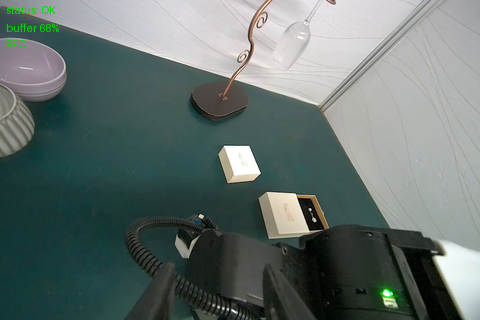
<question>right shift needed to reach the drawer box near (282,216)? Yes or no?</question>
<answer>Yes</answer>
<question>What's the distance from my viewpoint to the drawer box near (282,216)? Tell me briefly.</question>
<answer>The distance between the lens and the drawer box near (282,216) is 43.1 centimeters.</answer>
